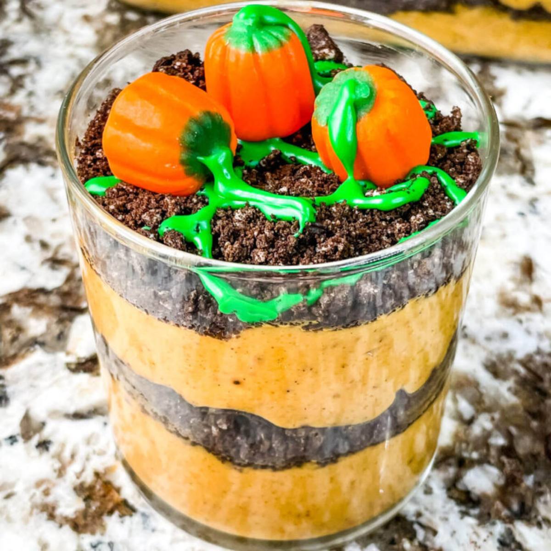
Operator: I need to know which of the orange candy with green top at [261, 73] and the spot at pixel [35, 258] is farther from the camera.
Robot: the spot at pixel [35, 258]
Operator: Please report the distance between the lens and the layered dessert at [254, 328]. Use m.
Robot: 0.216 meters
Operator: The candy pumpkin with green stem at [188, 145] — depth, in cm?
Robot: 22.8 centimeters
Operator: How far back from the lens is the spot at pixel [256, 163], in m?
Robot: 0.243 meters
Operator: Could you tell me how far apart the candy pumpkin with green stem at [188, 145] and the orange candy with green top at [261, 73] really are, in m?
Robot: 0.024 meters
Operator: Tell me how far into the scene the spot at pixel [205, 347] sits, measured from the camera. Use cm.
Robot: 22.2 centimeters
